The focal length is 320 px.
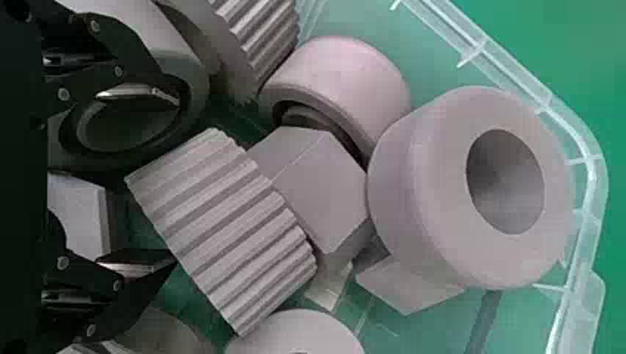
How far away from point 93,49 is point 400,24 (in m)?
0.144

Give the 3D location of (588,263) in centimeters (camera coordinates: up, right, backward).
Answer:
(-4.1, 13.6, -15.6)

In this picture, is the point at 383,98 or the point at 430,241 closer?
the point at 430,241

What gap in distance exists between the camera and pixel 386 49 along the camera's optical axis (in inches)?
7.46

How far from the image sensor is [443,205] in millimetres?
129

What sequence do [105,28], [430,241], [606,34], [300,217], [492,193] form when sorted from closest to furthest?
[105,28], [430,241], [300,217], [492,193], [606,34]

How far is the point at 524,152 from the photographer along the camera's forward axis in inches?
6.26

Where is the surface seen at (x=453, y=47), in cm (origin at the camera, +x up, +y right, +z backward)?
(7.0, 7.4, -16.8)

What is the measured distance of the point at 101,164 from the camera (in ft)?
0.604

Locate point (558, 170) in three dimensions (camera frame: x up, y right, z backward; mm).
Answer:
(5, 125, -161)

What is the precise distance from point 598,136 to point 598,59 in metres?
0.120

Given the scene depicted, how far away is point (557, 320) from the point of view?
14.4 cm

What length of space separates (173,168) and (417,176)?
0.356 feet

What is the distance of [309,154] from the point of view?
0.166m

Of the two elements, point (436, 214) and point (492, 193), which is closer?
point (436, 214)

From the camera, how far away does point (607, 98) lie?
0.422 meters

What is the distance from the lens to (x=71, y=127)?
152 mm

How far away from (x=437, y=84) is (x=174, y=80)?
0.494 feet

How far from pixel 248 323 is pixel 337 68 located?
13.9cm

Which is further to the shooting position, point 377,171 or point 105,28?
point 377,171

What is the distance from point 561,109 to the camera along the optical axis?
0.558 ft

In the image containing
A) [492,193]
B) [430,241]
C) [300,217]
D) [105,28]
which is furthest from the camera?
[492,193]

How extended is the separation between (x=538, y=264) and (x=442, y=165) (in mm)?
65
